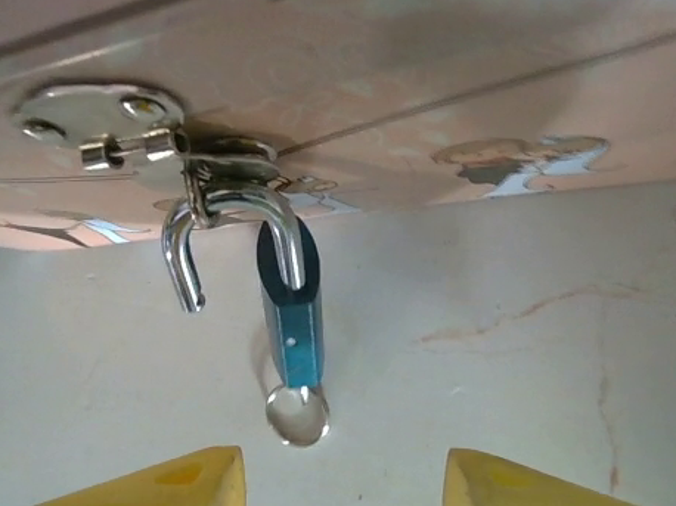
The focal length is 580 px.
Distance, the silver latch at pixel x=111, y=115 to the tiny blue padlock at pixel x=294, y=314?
~5 cm
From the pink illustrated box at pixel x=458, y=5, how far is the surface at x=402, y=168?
~5 cm
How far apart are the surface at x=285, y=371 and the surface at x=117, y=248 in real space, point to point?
~8 cm
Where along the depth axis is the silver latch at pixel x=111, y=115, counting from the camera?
~7 cm
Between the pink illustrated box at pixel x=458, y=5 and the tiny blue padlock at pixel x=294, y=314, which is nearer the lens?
the pink illustrated box
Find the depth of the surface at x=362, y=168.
~10 cm
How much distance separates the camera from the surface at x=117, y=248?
~16 cm
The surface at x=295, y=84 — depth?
~6 cm
